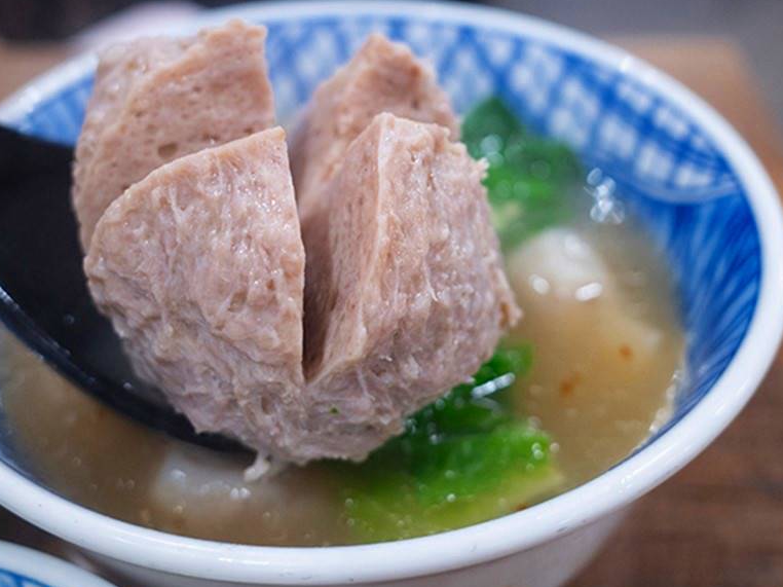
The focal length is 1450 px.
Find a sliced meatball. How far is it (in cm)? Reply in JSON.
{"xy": [395, 287], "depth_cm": 17.4}
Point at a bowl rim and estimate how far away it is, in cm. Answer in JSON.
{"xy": [395, 551], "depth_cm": 17.0}
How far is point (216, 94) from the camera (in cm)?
19.7
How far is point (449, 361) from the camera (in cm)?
18.4
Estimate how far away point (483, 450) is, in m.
0.202
